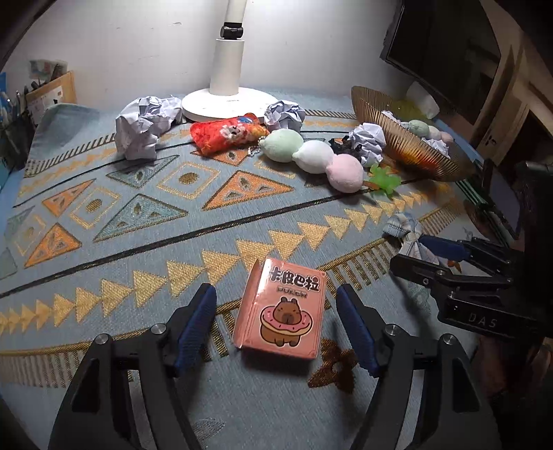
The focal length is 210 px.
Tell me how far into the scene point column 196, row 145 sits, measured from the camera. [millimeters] 216 millimeters.
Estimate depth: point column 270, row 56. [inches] 12.4 inches.
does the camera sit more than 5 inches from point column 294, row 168 Yes.
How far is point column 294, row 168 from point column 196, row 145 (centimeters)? 11.3 centimeters.
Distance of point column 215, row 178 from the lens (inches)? 7.4 inches.
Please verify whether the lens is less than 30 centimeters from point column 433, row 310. Yes.
